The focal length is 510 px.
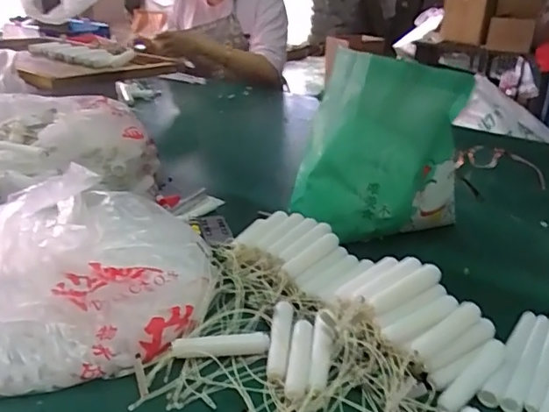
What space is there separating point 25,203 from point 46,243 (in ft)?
0.188

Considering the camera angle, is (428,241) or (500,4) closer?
(428,241)

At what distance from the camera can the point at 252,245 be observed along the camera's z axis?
59.8 cm

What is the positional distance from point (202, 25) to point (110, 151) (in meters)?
1.047

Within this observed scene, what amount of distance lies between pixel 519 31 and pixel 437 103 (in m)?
1.943

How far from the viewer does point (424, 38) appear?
8.360ft

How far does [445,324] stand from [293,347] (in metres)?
0.141

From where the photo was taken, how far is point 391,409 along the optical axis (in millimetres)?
417

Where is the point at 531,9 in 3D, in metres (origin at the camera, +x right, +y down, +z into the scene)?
(1.047, -0.803, 2.092)

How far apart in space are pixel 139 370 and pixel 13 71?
2.156ft

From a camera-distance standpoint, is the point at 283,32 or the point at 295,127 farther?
the point at 283,32

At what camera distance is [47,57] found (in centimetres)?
118.0

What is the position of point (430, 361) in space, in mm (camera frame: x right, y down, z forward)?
(136, 136, 449)

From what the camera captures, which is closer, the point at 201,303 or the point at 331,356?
the point at 331,356

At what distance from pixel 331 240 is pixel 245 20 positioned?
110.1cm

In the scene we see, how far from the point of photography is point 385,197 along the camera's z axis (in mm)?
641

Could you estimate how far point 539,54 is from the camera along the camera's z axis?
2128 mm

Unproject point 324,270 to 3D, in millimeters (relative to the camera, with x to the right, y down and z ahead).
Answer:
(55, 72, 573)

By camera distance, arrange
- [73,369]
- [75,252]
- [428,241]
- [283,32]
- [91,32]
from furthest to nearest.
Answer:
1. [91,32]
2. [283,32]
3. [428,241]
4. [75,252]
5. [73,369]

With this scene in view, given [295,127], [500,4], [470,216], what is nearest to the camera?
[470,216]

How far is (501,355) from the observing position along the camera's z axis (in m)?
0.472

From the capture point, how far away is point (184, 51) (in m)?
1.471

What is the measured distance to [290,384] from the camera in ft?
1.446
